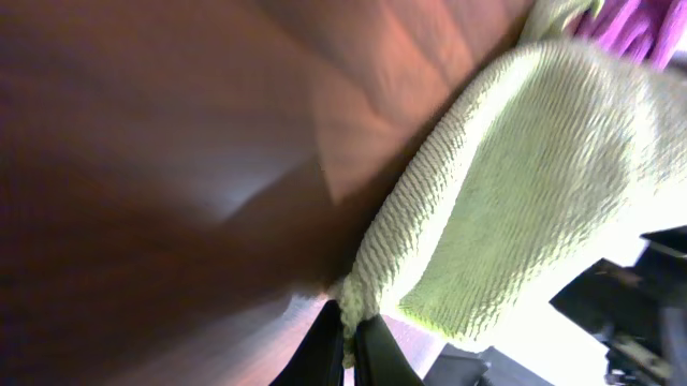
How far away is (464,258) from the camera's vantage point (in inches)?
5.22

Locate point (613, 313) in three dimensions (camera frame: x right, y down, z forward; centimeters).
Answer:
(19.5, 8.8, 25.2)

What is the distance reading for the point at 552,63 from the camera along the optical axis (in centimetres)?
14.5

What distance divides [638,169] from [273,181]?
132mm

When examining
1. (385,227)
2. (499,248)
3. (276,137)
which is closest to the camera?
(276,137)

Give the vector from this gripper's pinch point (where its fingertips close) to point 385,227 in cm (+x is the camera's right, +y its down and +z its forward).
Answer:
(1.3, -2.3, 1.2)

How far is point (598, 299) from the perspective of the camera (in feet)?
0.859

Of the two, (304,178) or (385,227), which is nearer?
(304,178)

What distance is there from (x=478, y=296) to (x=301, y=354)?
8.5 centimetres

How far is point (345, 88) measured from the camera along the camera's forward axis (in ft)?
0.242

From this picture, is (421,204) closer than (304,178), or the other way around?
(304,178)

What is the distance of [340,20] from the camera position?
0.210 ft

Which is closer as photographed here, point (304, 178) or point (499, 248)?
point (304, 178)

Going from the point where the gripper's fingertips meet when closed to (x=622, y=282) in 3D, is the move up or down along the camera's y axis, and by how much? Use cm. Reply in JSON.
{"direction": "down", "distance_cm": 3.3}

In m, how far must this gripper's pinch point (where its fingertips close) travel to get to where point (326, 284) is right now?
0.016

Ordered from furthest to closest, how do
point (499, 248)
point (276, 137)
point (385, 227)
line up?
point (499, 248)
point (385, 227)
point (276, 137)

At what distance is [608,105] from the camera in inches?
5.17

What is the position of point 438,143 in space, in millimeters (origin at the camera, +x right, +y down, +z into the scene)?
(33, -18, 124)

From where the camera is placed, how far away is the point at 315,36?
0.198 ft

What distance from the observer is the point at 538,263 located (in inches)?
4.97

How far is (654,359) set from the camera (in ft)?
0.757

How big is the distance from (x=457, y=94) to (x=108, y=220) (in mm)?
124

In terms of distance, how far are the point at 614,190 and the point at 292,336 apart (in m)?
0.123

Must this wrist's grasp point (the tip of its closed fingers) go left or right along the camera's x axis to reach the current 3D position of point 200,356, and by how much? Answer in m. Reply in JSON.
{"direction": "left", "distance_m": 0.030}

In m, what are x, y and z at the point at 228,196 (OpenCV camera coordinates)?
(-0.020, 0.001, 0.060)

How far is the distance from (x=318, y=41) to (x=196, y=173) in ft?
0.102

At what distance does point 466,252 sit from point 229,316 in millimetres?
92
